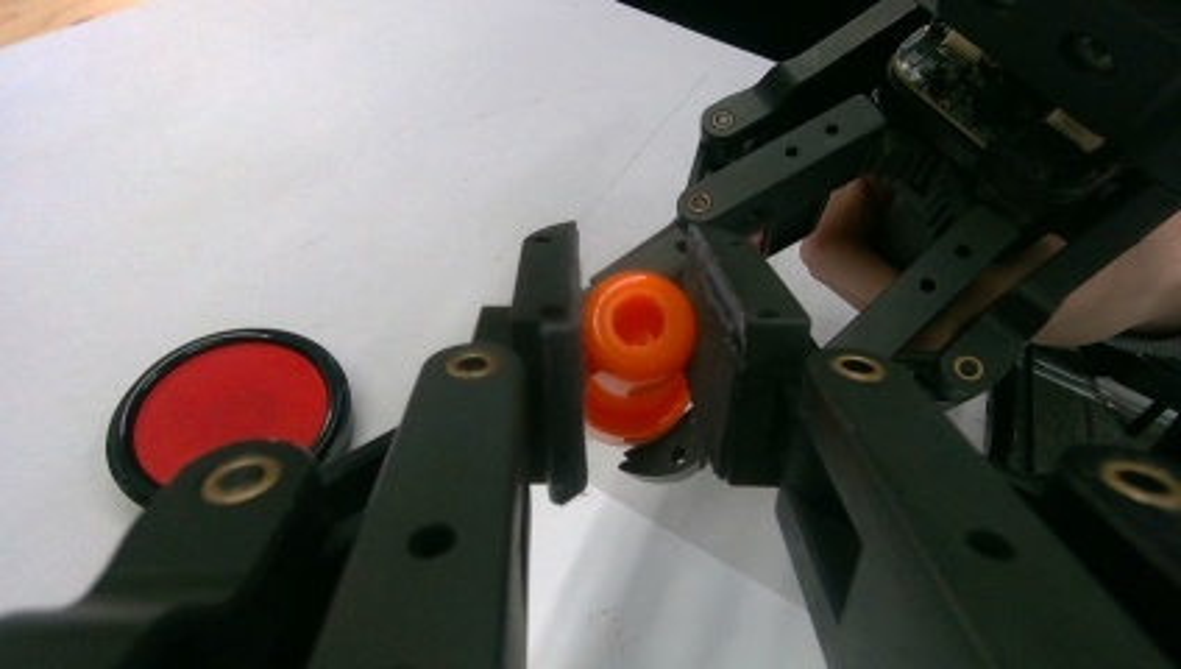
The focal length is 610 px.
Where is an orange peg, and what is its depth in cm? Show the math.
Position in the image: (636, 310)
Edges: (639, 271), (639, 441)
Apparent size = 441 - 271 = 170 px
Actual size ≈ 3.1 cm
Distance = focal length × actual size / apparent size = 610 × 3.1 / 170 = 11.1 cm
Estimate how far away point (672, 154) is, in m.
0.340
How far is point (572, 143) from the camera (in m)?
0.332
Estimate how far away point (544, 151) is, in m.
0.323
